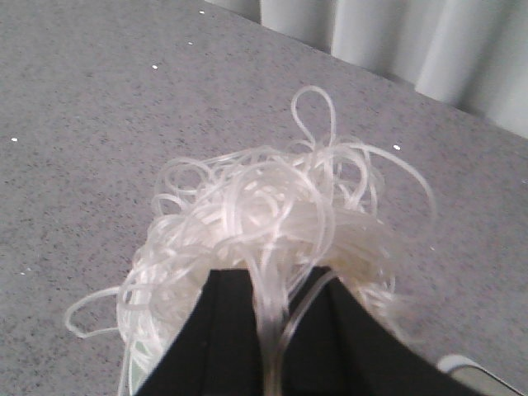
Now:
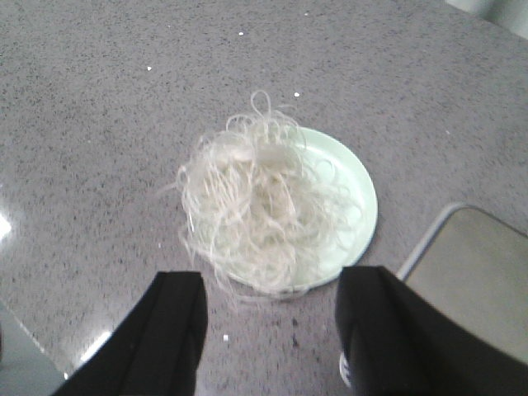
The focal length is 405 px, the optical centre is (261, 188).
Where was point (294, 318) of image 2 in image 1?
out of view
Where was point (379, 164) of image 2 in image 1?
hidden
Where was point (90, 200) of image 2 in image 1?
[11, 355]
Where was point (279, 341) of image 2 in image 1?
out of view
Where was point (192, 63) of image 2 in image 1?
[145, 170]
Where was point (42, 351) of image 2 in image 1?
out of view
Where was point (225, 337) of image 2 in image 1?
out of view
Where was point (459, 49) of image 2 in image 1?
[437, 146]
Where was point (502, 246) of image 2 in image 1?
out of view
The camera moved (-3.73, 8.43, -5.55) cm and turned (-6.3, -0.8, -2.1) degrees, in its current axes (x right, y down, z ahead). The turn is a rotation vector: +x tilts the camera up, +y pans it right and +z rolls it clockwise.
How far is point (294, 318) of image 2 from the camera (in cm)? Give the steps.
In image 1: out of view, so can't triangulate
Estimated depth: about 36.4 cm
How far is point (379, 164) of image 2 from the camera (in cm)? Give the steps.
In image 1: hidden, so can't triangulate
Estimated depth: about 44.1 cm
